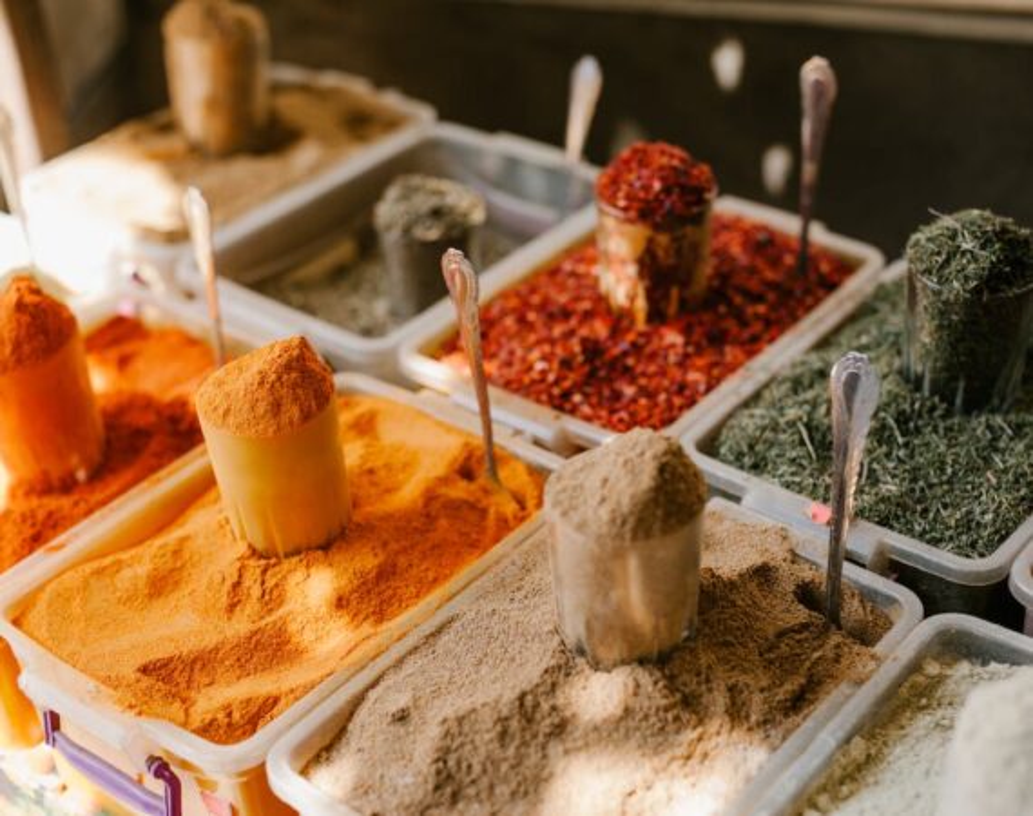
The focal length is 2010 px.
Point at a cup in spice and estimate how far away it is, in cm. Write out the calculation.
Location: (626, 548)
Edge pixels: (618, 664), (635, 430)
Size in the image = √((635 - 618)² + (664 - 430)²) = 235 px
Actual size ≈ 10.8 cm
Distance from the camera = focal length · actual size / size in the image = 2010 · 10.8 / 235 = 92.4 cm
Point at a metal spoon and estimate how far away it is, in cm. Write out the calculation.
Location: (849, 457)
Edge pixels: (834, 624), (856, 352)
Size in the image = √((856 - 834)² + (624 - 352)²) = 273 px
Actual size ≈ 12.9 cm
Distance from the camera = focal length · actual size / size in the image = 2010 · 12.9 / 273 = 95.0 cm
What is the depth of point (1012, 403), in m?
1.138
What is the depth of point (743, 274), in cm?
130.0
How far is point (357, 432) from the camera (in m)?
1.166
